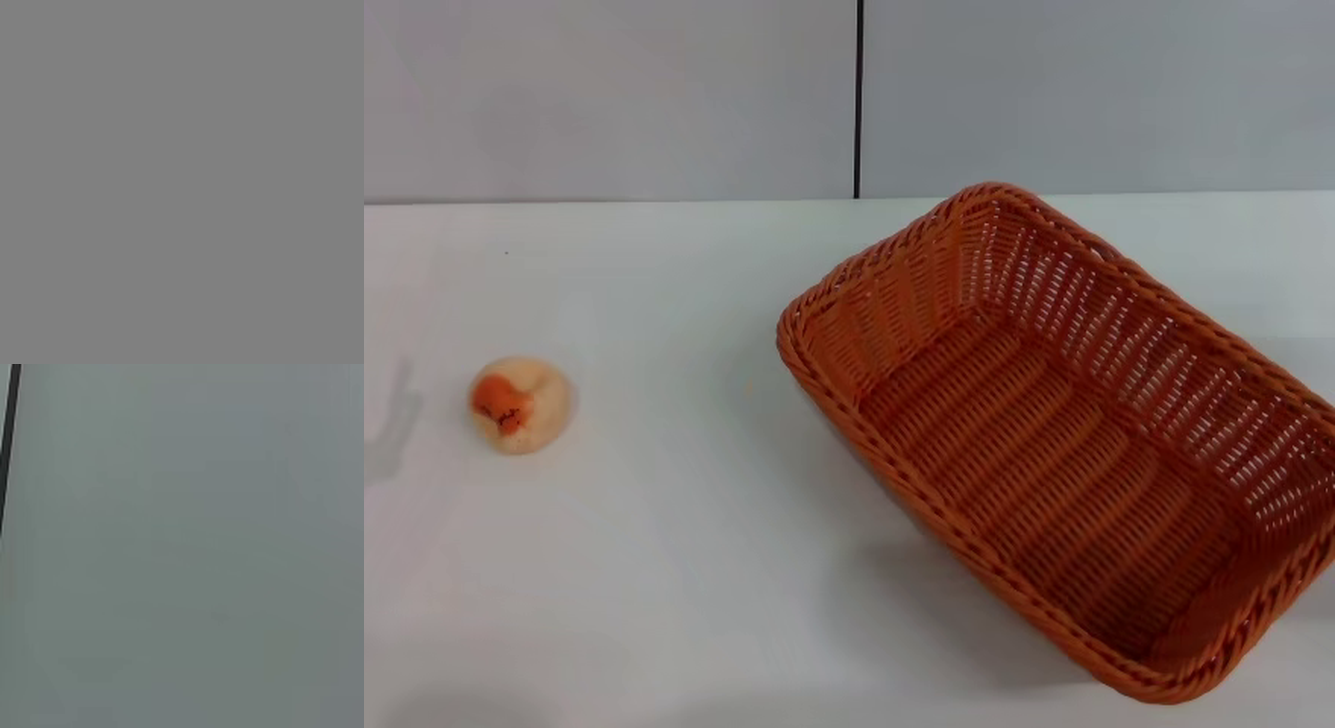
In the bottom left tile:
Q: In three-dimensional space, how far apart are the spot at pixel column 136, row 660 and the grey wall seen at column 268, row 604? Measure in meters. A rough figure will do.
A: 0.06
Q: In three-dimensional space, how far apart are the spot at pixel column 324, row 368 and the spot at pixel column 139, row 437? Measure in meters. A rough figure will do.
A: 0.08
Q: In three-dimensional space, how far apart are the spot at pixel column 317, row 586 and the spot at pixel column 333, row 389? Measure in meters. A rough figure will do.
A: 0.08
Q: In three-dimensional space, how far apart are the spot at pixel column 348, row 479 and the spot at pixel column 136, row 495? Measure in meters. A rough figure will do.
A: 0.08
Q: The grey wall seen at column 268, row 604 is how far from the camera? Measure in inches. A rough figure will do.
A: 17
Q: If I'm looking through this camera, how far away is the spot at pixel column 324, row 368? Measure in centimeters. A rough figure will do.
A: 45
